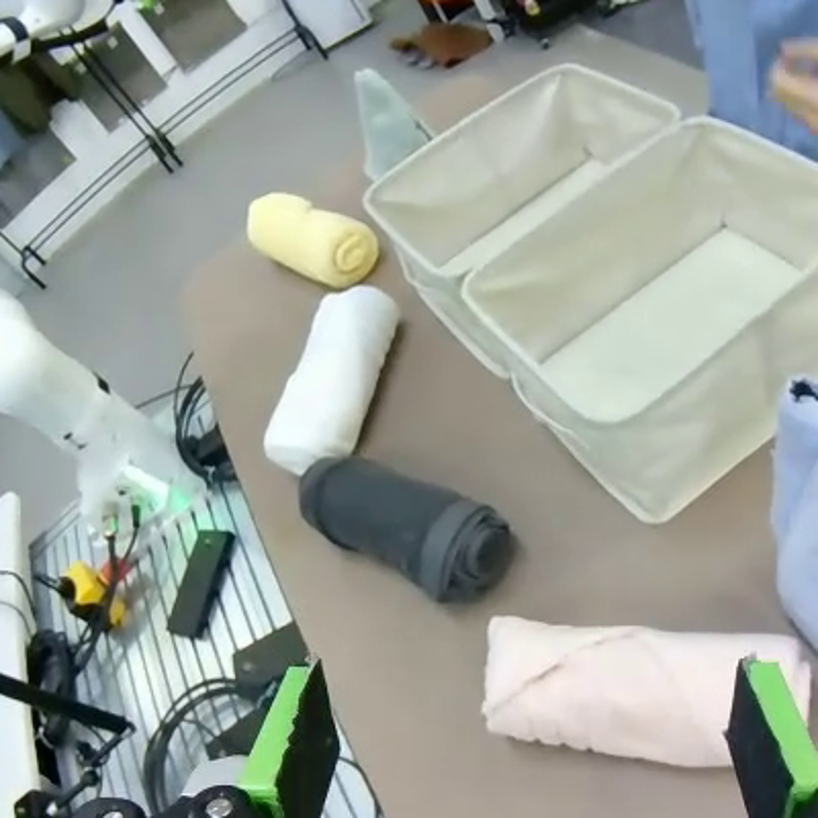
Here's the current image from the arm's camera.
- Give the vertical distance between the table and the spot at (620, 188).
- 12.2 centimeters.
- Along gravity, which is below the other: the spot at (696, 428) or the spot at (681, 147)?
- The spot at (696, 428).
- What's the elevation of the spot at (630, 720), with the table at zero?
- 6.6 centimeters.
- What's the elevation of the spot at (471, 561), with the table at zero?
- 5.1 centimeters.
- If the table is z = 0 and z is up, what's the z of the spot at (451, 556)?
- 6.8 centimeters.
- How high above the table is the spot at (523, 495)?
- 0.0 centimeters.
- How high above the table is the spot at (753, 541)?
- 0.0 centimeters.
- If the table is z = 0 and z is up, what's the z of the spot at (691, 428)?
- 8.9 centimeters.
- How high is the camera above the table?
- 52.5 centimeters.
